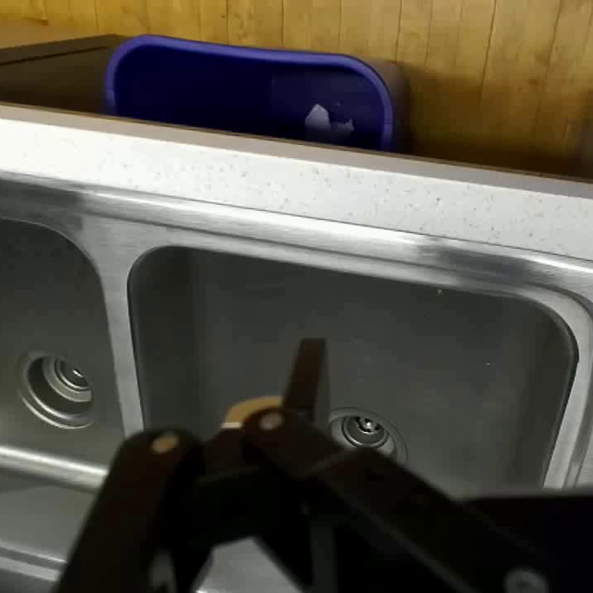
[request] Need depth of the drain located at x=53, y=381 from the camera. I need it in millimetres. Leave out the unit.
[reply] 754
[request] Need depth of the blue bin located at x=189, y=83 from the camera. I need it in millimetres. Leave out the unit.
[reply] 909
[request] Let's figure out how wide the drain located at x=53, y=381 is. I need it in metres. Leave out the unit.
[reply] 0.087
